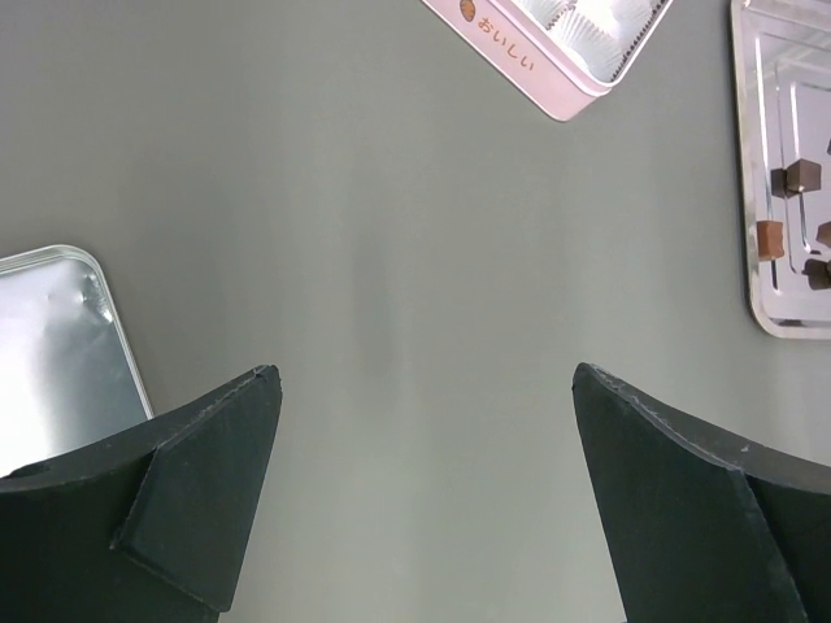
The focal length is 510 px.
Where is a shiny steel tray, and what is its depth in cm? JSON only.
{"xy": [70, 383], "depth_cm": 29.0}
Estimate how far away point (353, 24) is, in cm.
36.7
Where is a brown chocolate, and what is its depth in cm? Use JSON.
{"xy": [769, 230], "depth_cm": 45.8}
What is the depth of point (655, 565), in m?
0.096
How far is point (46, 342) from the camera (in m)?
0.288
